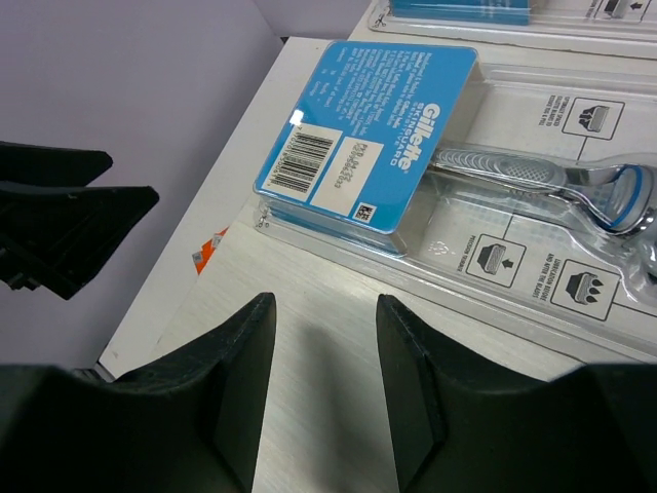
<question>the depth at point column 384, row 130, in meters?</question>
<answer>0.157 m</answer>
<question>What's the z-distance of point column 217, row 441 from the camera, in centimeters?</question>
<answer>7.5 cm</answer>
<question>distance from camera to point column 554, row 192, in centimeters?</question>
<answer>13.4 cm</answer>
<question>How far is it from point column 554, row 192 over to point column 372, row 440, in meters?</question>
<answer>0.104 m</answer>
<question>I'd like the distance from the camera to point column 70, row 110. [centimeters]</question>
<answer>57.6 cm</answer>
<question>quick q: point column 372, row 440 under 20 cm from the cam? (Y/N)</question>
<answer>Y</answer>
